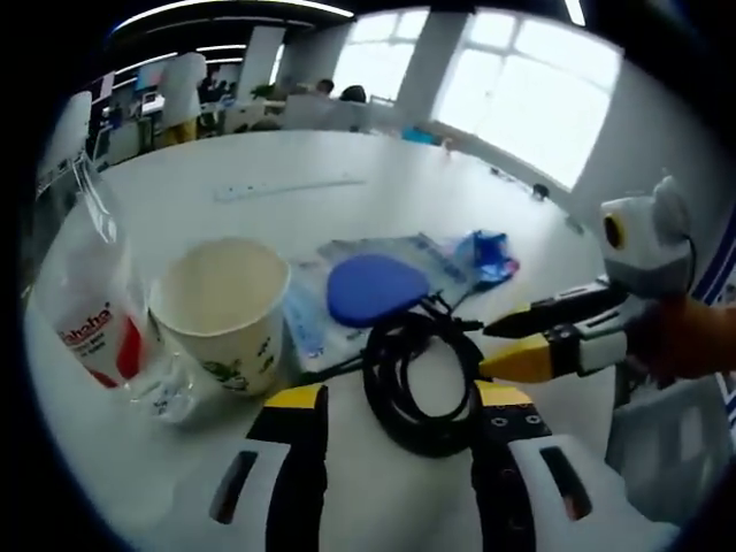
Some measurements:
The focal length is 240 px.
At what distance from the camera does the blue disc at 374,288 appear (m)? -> 0.223 meters
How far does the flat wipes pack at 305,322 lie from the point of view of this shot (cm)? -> 17.4 centimeters
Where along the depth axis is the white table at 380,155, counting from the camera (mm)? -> 698 millimeters
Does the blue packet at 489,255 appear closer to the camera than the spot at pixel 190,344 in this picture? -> No
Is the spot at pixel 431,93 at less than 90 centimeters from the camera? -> No
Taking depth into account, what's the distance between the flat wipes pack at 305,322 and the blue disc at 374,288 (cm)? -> 7.4 centimeters
